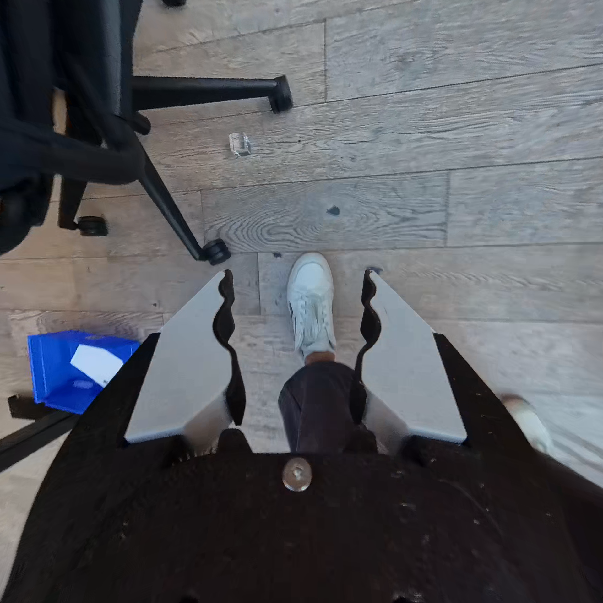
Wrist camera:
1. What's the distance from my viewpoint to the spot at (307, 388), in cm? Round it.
30 cm
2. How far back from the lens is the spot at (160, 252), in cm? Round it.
72 cm
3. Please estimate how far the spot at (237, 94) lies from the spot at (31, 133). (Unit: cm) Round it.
42 cm
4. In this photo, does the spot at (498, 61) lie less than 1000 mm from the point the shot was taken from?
yes
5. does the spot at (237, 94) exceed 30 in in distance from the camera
no
